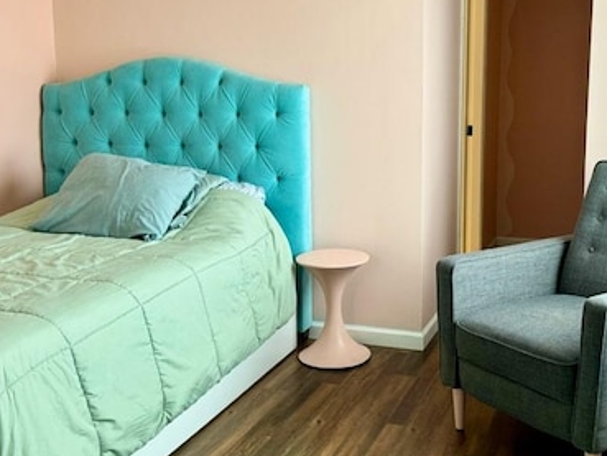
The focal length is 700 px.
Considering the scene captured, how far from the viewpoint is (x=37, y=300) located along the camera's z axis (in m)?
2.01

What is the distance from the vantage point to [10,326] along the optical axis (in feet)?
5.99

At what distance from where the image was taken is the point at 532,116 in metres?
4.77

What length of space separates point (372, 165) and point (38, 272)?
58.2 inches

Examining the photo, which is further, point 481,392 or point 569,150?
point 569,150

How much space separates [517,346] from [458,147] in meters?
1.81

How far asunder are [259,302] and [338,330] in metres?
0.52

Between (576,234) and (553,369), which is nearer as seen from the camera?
(553,369)

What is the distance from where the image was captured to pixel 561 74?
4599 millimetres

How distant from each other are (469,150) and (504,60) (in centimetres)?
93

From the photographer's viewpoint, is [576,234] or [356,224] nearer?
[576,234]

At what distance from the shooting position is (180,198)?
2912 millimetres

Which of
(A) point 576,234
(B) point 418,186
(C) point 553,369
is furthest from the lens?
(B) point 418,186

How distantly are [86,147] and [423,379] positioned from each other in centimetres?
195

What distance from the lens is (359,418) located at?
264 centimetres

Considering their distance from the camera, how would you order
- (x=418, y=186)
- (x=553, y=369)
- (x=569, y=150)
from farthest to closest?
(x=569, y=150)
(x=418, y=186)
(x=553, y=369)

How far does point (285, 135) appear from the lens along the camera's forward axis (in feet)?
10.3

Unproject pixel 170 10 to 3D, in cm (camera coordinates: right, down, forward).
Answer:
(-64, -105, 338)

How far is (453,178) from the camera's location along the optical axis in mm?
3708

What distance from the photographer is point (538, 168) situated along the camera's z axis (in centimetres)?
481

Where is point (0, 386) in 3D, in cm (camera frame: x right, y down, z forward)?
(-68, 35, 169)

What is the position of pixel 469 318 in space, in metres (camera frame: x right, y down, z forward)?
(0.55, 0.30, 2.33)

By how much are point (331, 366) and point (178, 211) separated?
922 millimetres
